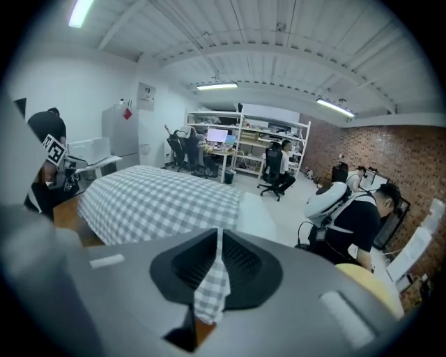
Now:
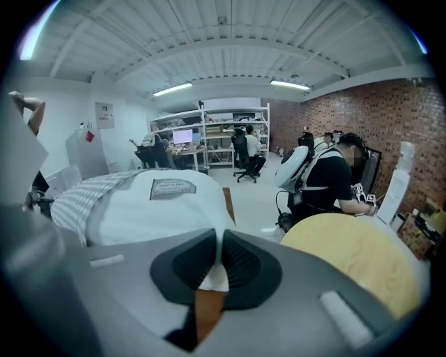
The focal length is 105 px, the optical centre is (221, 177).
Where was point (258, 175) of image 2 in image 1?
[282, 193]
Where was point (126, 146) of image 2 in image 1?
[160, 131]
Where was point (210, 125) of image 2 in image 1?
[246, 130]
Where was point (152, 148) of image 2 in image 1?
[185, 140]
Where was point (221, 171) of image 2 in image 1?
[246, 179]
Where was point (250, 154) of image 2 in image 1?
[282, 171]
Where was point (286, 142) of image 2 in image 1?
[317, 165]
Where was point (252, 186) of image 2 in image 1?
[274, 204]
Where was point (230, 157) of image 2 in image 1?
[258, 167]
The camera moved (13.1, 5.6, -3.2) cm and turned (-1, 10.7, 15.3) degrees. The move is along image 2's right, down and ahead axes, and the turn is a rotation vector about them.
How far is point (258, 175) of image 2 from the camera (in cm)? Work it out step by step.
In image 1: (282, 193)
Lens distortion: too large to triangulate
Depth by eye: about 262.2 cm
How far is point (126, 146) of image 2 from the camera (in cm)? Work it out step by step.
In image 1: (160, 131)
Lens distortion: too large to triangulate
Depth by eye: about 214.9 cm
